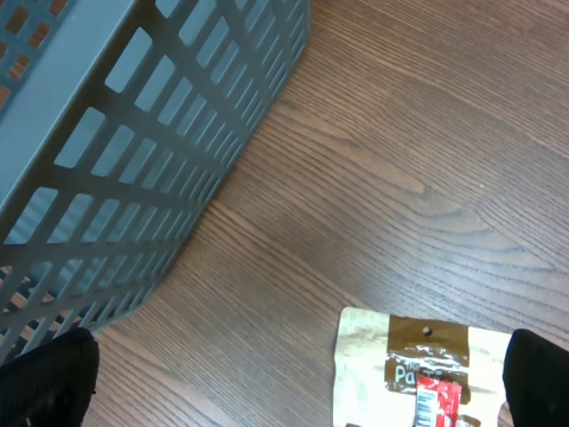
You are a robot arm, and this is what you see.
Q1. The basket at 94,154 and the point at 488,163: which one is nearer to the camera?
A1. the basket at 94,154

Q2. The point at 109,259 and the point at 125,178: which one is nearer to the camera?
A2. the point at 125,178

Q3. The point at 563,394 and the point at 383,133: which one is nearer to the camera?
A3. the point at 563,394

